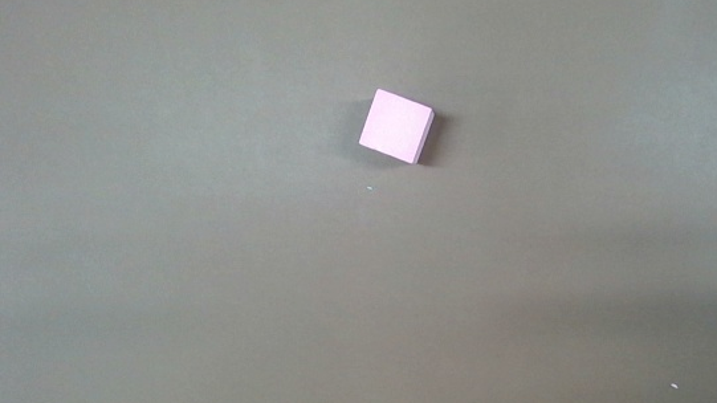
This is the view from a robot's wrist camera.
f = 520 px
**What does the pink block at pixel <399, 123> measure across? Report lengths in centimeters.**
Around 6.3 centimeters

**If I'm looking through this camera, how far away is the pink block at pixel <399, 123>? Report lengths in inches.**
Around 20.8 inches

